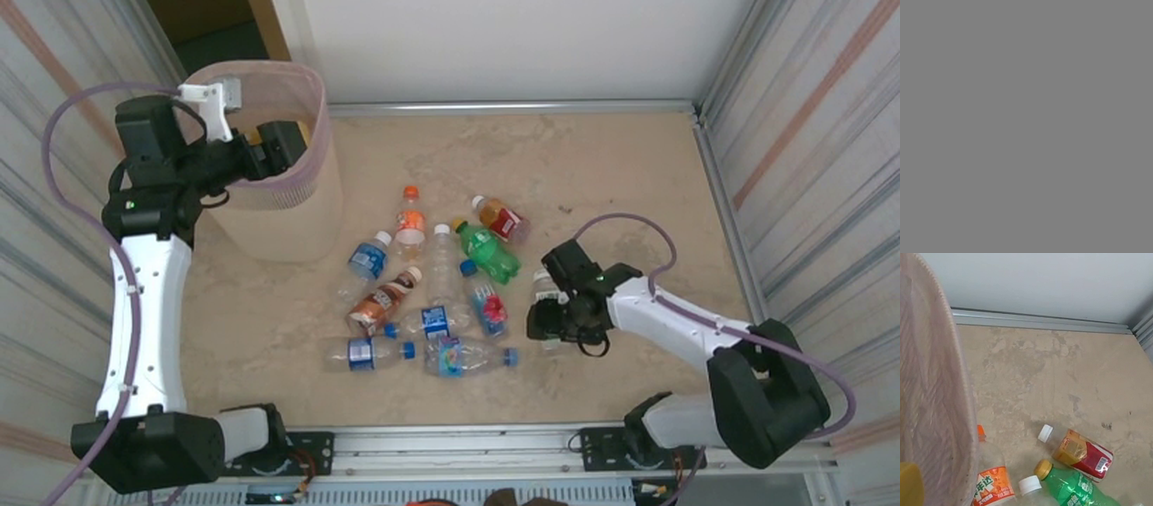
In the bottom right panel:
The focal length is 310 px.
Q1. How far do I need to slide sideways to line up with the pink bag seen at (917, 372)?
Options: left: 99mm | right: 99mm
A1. left: 99mm

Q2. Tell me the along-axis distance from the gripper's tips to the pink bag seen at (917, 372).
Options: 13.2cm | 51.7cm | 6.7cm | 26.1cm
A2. 13.2cm

